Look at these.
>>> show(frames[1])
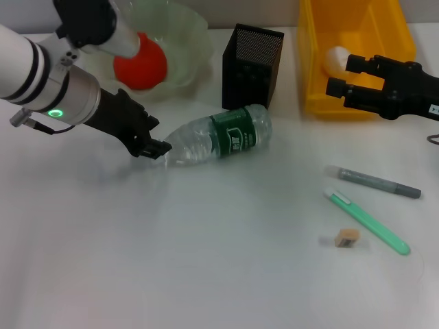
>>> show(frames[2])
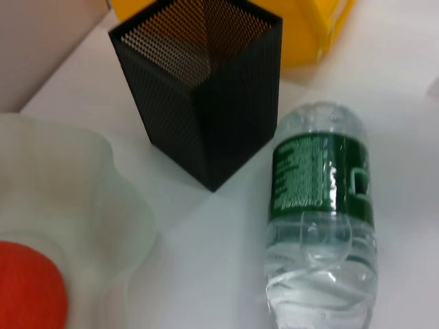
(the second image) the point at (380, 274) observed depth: 257 millimeters
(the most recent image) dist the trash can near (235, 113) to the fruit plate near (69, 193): 127 millimeters
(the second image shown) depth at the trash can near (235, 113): 255 millimeters
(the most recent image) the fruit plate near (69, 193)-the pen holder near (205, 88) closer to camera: the pen holder
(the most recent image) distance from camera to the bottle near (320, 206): 221 millimeters
